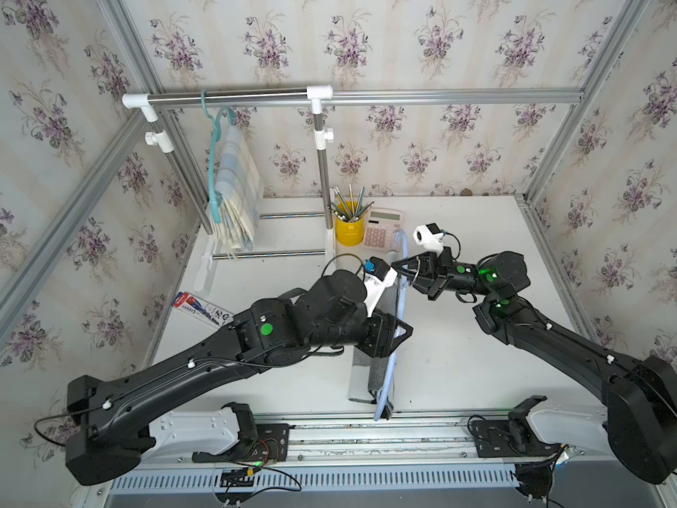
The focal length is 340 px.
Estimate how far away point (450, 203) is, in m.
1.245
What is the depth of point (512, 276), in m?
0.565
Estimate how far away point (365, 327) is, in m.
0.532
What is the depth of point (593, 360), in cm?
47.3
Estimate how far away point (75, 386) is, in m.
0.410
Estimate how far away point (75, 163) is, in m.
0.711
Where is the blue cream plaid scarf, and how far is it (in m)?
(239, 193), 0.849 m
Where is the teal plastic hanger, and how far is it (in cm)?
(217, 197), 77.5 cm
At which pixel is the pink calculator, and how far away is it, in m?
(380, 224), 1.125 m
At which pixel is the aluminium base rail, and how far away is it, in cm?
(381, 451), 73.6 cm
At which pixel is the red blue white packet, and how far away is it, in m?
(189, 304), 0.947 m
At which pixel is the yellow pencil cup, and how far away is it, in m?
(347, 234), 1.035 m
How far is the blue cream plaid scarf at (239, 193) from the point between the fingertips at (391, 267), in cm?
44.3
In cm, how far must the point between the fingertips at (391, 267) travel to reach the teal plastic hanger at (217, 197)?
42.8
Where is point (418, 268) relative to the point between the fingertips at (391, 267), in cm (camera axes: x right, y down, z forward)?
5.4, 0.5, 3.1
